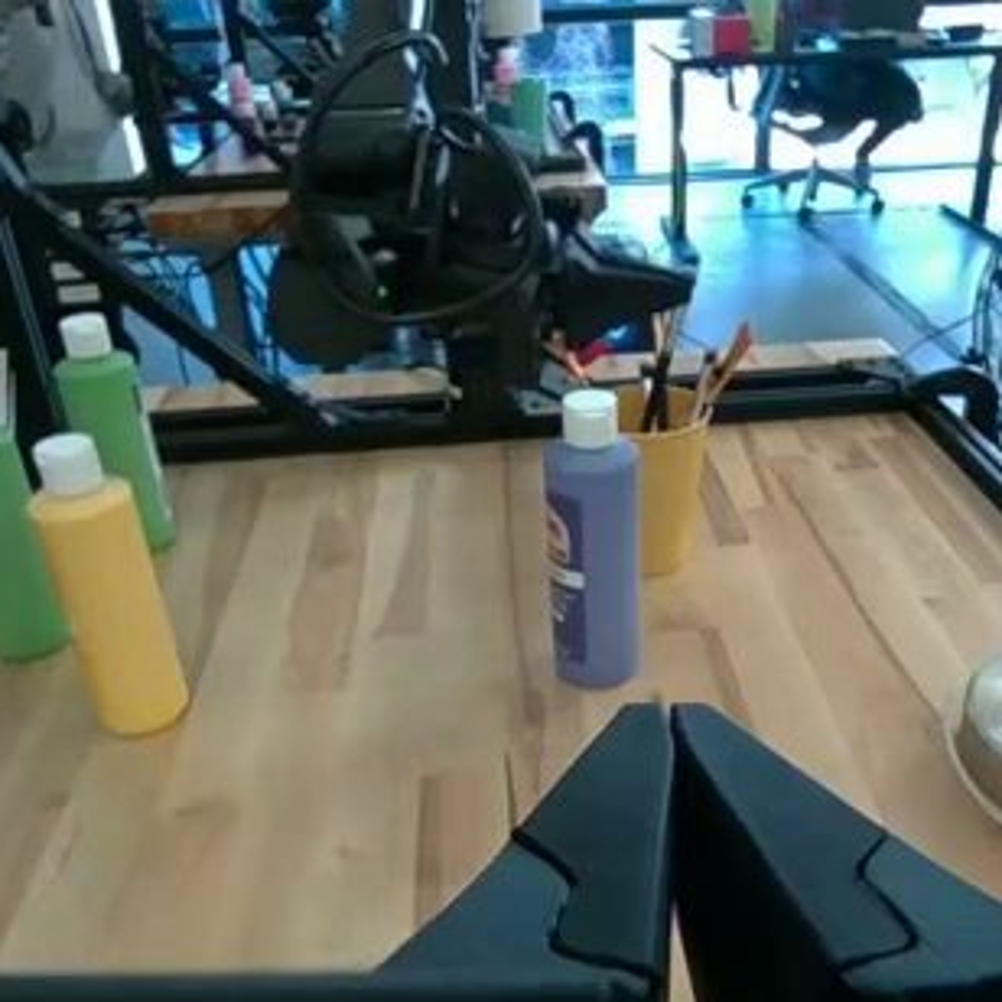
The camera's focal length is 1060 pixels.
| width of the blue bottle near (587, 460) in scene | 4 cm |
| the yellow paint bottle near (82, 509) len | 16 cm |
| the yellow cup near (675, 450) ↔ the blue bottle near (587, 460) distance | 13 cm |
